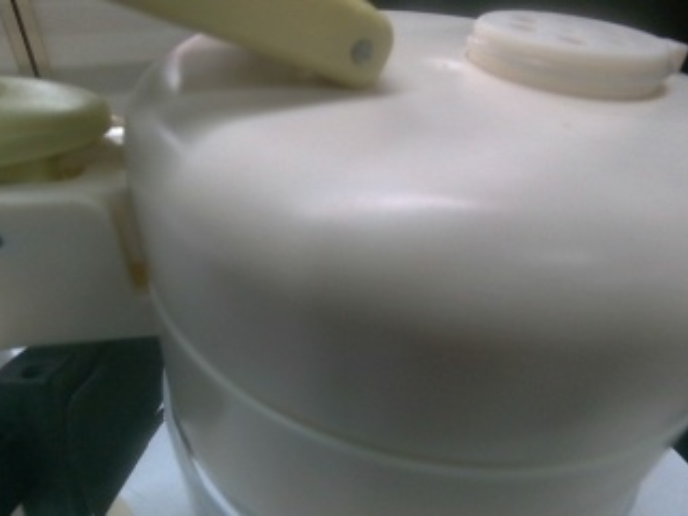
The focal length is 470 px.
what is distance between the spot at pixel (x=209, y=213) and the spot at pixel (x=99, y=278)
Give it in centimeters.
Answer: 1.8cm
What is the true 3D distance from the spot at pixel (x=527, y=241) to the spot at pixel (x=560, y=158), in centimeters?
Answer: 1.0cm
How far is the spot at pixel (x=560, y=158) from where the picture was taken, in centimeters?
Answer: 3.9cm
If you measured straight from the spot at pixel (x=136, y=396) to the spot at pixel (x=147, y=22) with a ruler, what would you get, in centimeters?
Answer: 139.2cm
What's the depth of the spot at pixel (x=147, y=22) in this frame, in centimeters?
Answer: 121.2cm
